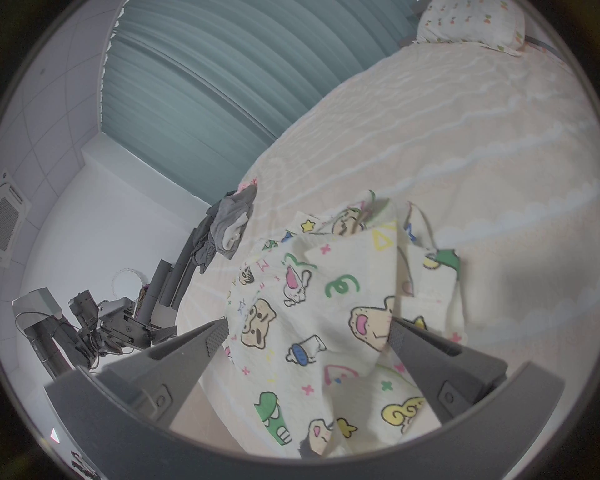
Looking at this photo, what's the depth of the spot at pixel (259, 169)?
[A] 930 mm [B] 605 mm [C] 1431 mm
A
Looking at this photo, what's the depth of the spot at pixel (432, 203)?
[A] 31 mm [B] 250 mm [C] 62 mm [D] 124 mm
D
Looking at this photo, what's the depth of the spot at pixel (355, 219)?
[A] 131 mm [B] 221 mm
A
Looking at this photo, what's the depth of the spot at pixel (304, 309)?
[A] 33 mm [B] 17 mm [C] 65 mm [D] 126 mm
D
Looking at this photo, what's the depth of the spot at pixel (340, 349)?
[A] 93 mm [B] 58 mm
A
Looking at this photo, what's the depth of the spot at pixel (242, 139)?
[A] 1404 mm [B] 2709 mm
A
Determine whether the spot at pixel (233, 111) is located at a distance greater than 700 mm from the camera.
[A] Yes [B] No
A
